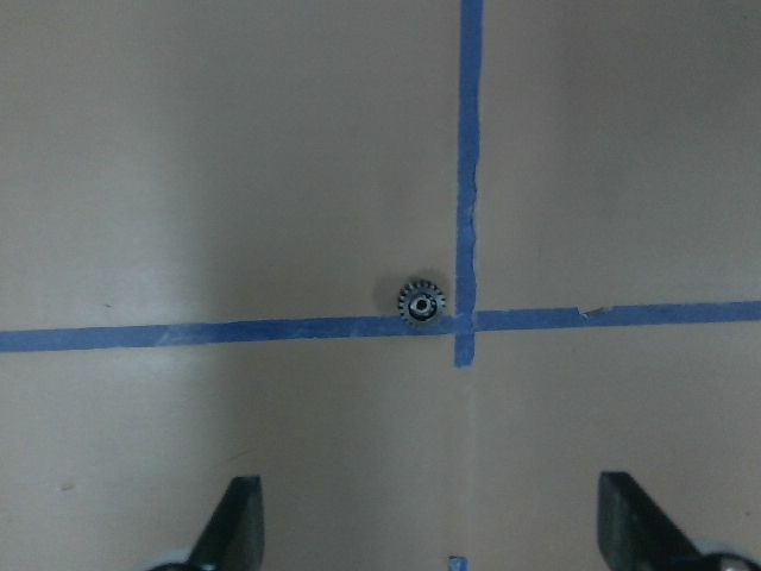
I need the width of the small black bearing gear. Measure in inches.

0.8 inches

